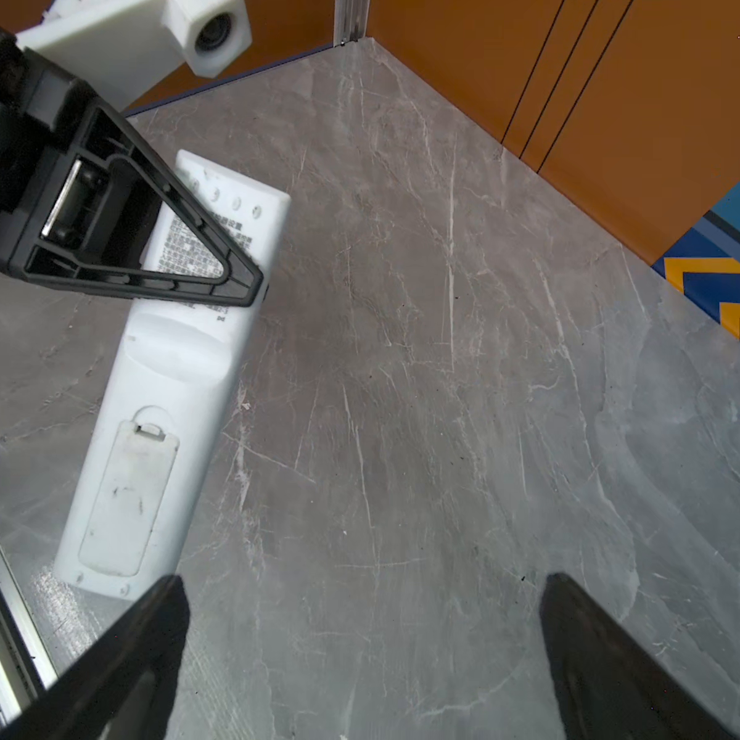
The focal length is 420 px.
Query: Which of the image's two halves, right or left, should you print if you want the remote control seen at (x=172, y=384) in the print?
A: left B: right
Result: A: left
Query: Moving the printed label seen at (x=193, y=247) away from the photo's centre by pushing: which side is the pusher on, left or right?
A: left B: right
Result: B: right
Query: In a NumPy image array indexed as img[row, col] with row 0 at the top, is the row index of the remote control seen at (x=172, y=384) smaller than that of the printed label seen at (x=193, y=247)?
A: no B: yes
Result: A: no
